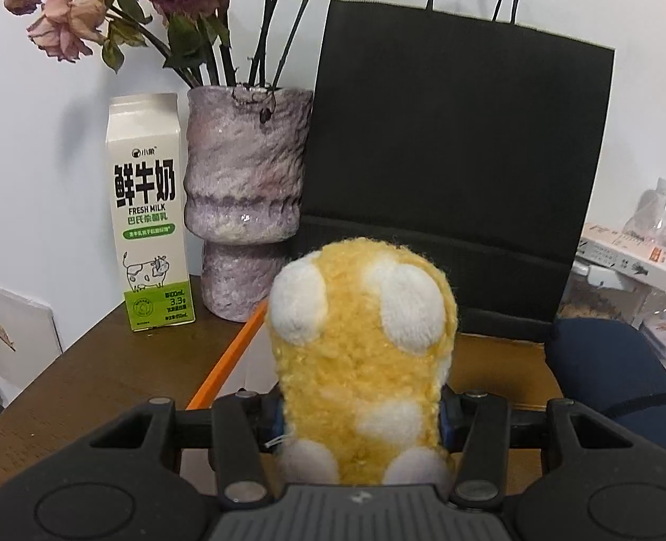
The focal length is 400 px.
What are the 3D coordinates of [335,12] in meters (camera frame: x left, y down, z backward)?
(0.002, -0.223, -0.290)

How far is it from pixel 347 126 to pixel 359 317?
0.860ft

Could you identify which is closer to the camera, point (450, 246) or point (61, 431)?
point (61, 431)

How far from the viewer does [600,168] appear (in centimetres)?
37.9

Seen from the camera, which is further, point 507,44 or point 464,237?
point 464,237

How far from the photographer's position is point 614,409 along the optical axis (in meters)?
0.129

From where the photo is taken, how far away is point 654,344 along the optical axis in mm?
328

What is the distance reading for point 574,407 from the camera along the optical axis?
0.086 meters

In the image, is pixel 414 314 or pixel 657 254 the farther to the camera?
pixel 657 254

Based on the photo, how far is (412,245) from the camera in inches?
13.83

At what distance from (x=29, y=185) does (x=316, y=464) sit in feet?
2.509

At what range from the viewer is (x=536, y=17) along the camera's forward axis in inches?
13.05

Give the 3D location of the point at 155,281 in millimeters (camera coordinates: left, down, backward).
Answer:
(181, 10, -374)

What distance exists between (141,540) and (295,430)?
0.061 metres

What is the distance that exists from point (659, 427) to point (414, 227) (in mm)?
261

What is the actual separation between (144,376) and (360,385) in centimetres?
29.8

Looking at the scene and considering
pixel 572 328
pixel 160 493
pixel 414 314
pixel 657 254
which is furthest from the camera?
pixel 657 254

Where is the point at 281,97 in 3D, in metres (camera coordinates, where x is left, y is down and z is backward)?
(0.048, -0.153, -0.325)

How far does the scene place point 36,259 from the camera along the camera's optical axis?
0.629 metres

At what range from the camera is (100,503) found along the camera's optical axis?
0.049 m

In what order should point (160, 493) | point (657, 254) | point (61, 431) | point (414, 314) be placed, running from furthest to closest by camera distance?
point (657, 254) > point (61, 431) > point (414, 314) > point (160, 493)

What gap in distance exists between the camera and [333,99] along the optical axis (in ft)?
1.043

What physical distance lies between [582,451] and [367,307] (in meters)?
0.063
